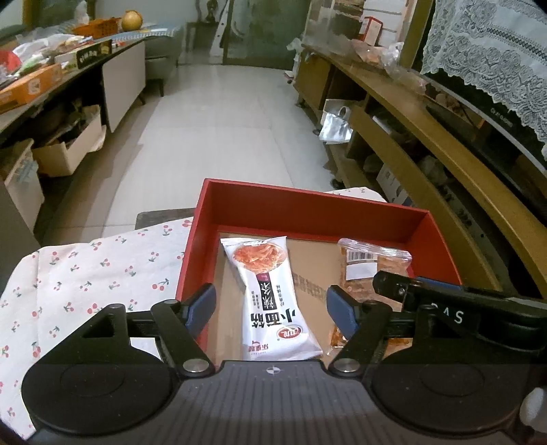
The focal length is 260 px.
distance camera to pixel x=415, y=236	313 millimetres
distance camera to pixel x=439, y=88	544 millimetres
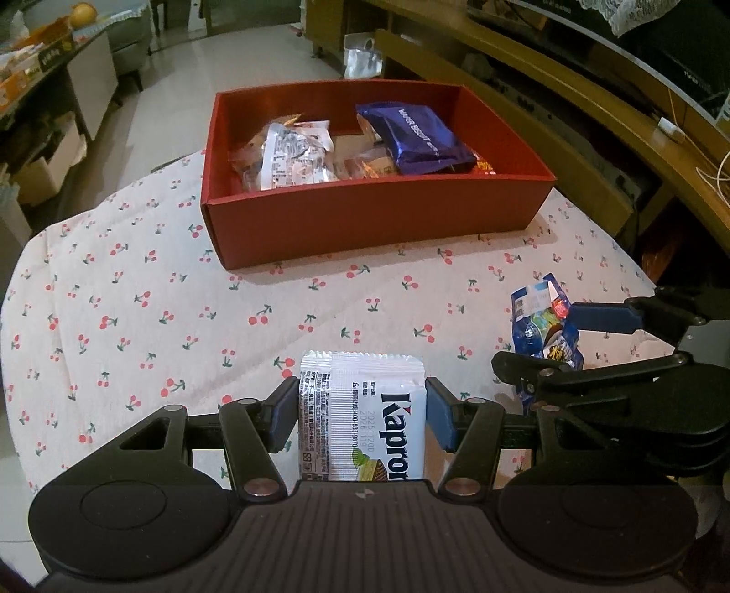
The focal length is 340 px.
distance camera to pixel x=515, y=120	405 millimetres
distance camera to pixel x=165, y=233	258 millimetres
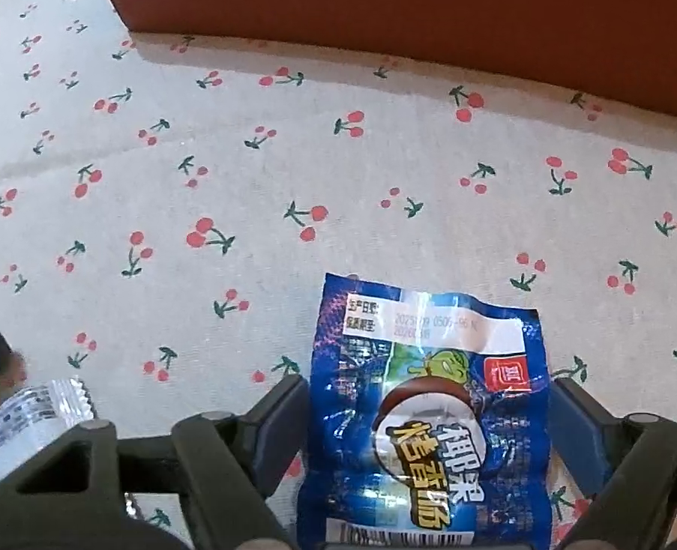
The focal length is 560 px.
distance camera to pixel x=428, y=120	204 millimetres
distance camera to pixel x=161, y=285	191 millimetres
